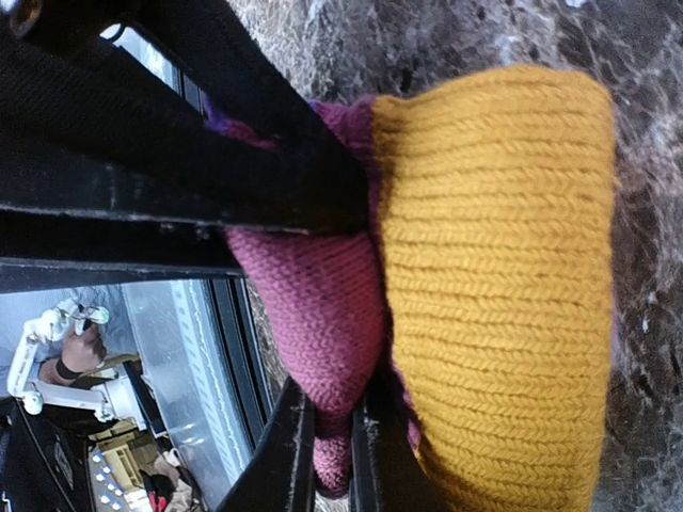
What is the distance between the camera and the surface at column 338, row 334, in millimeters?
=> 65 mm
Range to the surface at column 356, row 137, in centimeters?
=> 6.7 cm
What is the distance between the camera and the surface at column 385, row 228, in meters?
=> 0.066 m
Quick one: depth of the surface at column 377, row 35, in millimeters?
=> 75 mm
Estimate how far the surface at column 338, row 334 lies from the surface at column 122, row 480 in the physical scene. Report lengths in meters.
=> 4.625 m
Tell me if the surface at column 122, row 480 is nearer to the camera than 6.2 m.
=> Yes
